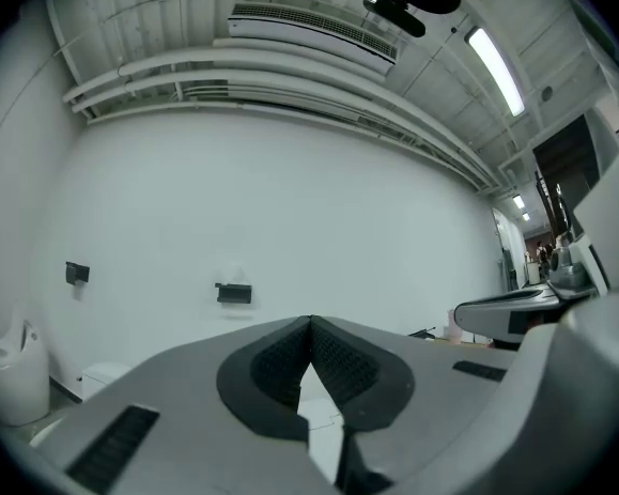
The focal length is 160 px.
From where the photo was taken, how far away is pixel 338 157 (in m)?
1.253

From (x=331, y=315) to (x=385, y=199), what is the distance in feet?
3.399

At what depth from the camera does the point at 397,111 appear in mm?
1280

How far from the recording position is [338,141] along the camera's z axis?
1317mm

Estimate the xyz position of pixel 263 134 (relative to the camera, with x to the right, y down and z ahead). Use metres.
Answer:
(-0.376, -0.923, 1.114)

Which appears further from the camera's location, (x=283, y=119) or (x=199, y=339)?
(x=283, y=119)

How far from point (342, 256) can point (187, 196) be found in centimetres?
106.6

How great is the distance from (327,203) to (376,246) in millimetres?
472

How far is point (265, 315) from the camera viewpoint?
0.819 meters

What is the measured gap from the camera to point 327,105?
1193 millimetres

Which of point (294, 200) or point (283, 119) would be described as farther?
point (283, 119)

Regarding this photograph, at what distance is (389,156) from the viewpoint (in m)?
1.495

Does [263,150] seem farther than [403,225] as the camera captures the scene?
No

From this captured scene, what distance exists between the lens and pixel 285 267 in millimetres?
913

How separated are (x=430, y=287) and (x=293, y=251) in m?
1.202

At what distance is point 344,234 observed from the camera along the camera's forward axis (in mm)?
1071

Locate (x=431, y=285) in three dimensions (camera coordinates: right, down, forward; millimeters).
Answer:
(1053, 344, 1193)

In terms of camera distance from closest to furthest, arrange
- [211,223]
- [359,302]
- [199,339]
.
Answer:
[199,339] → [211,223] → [359,302]

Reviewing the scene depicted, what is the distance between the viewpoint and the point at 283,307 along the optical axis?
857mm

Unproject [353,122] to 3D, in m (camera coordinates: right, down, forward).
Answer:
(0.458, -1.292, 1.371)

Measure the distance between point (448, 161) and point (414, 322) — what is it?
7.599 ft

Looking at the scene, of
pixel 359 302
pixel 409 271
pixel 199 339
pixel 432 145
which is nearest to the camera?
pixel 199 339

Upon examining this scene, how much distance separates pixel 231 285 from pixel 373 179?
136.5cm
